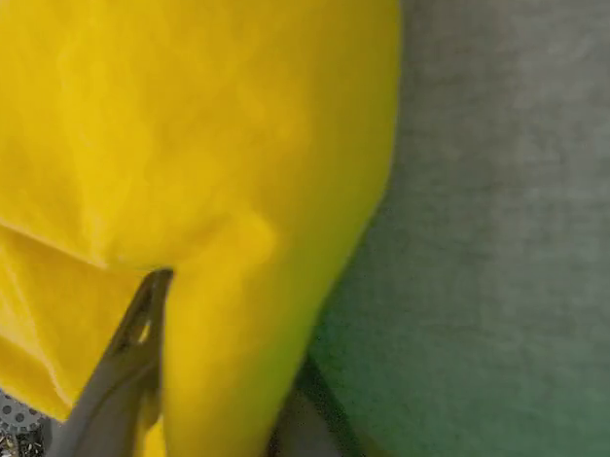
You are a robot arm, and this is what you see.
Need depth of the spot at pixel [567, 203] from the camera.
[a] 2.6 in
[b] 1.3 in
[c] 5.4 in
a
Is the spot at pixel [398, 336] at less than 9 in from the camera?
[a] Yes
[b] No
a
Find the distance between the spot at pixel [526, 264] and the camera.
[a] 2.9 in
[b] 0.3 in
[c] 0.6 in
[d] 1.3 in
a
